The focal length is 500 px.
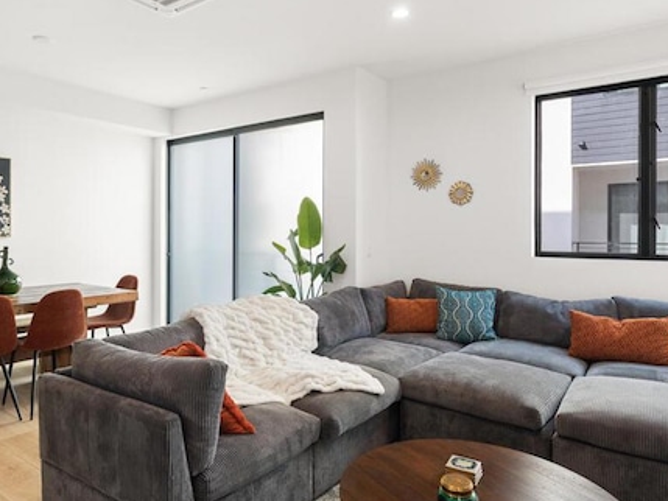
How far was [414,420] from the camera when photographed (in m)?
2.89

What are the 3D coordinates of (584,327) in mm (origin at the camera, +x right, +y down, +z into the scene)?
(1572, 487, 3343)

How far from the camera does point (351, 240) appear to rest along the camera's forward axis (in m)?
4.20

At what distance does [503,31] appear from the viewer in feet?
11.6

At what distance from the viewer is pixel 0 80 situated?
12.8ft

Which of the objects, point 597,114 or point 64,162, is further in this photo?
point 64,162

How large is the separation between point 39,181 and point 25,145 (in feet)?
1.16

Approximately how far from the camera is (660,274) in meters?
3.56

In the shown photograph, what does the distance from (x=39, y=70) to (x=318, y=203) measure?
2.66 metres

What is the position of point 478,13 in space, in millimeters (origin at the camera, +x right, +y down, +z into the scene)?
(893, -1488, 3207)

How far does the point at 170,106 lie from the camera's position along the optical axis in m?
5.42

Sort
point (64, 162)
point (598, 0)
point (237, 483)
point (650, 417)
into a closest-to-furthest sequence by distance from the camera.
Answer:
point (237, 483) < point (650, 417) < point (598, 0) < point (64, 162)

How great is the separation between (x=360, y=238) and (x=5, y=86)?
324 cm

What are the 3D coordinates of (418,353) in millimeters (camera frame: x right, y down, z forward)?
(537, 677, 3348)

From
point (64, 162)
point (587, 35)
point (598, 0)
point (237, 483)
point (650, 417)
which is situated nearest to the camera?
point (237, 483)

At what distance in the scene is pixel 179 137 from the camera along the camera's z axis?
5.58m

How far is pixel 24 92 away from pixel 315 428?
384 cm

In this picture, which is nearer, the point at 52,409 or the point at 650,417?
the point at 52,409

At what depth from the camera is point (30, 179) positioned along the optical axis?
14.8 ft

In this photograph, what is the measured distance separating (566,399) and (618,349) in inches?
33.9

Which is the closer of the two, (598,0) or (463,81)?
(598,0)

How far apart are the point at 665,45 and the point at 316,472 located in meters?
3.48

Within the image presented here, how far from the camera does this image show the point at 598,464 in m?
2.37
